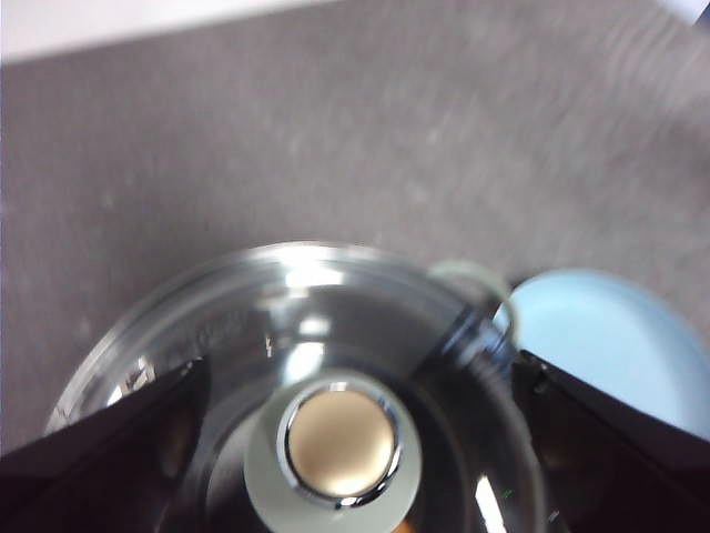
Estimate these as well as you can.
the pale green knob at (338, 450) range from camera (centimeters) ... 18.5
foreground pick, the point at (62, 162) vs the point at (255, 261) ... point at (255, 261)
straight-line distance the pale green knob at (338, 450) to the point at (404, 21) (centimeters) ... 62.4
